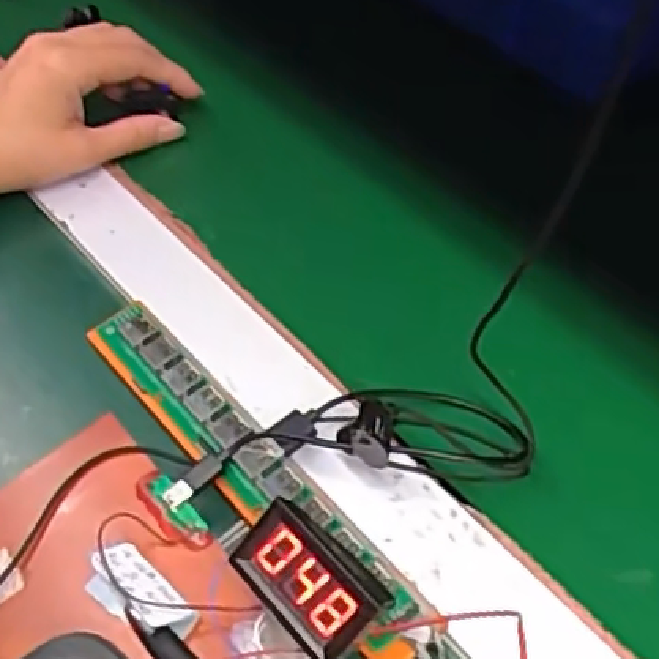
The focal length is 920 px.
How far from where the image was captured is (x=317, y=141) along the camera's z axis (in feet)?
1.684

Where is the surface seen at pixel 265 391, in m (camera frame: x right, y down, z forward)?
(-0.028, 0.027, 0.403)

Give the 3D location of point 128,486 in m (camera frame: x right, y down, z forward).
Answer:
(-0.081, 0.063, 0.370)

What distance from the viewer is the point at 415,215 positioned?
18.34 inches

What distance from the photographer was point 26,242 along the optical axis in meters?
0.468

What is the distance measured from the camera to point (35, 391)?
417 mm

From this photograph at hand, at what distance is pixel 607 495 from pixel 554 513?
0.075 ft

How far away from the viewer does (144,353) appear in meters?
0.399

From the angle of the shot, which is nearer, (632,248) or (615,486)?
(615,486)

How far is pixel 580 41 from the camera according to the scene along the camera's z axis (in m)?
0.470

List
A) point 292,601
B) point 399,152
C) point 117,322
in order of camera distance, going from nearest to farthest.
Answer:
point 292,601 < point 117,322 < point 399,152

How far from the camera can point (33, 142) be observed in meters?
0.455

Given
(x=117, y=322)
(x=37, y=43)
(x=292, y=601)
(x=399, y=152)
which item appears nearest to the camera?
(x=292, y=601)

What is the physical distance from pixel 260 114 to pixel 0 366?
0.685 ft

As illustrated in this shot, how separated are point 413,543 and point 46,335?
7.83 inches

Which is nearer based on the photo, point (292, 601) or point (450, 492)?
point (292, 601)

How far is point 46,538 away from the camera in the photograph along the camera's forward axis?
14.05 inches

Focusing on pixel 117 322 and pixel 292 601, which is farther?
pixel 117 322

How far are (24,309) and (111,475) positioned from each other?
119 millimetres

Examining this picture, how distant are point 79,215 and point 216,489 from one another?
179 mm

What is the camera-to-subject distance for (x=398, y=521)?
1.222 feet

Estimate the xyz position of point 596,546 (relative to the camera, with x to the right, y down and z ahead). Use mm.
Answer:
(102, 83, 365)

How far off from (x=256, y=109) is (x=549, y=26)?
168 millimetres
